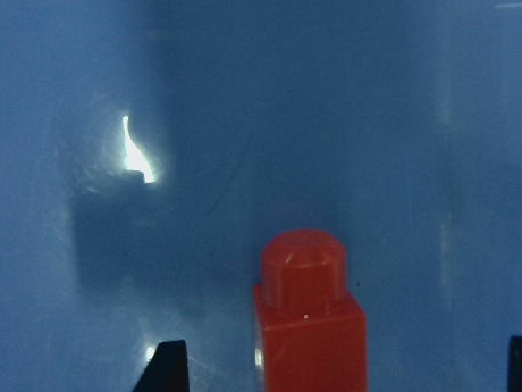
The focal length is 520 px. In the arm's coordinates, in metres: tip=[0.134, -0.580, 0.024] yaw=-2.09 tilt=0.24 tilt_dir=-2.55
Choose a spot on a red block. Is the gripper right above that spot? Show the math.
Red block: at (312, 345)
Spot straight below the gripper: (344, 349)
Gap right in the image ≈ -0.011 m
Gap up in the image ≈ 0.005 m
Image right, in the arm's axes = (cos(yaw), sin(yaw)) = (cos(-2.09), sin(-2.09)) = (-0.496, -0.868)
Image up, in the arm's axes = (-sin(yaw), cos(yaw)) = (0.868, -0.496)
Move = gap right · image right + gap up · image up = -0.011 · (-0.496, -0.868) + 0.005 · (0.868, -0.496) = (0.010, 0.007) m
New position = tip + move = (0.134, -0.580) + (0.010, 0.007) = (0.144, -0.573) m
Distance to move = √(0.010² + 0.007²) = 0.012 m
Lined up (within 0.02 m)? 0.012 < 0.02, so yes
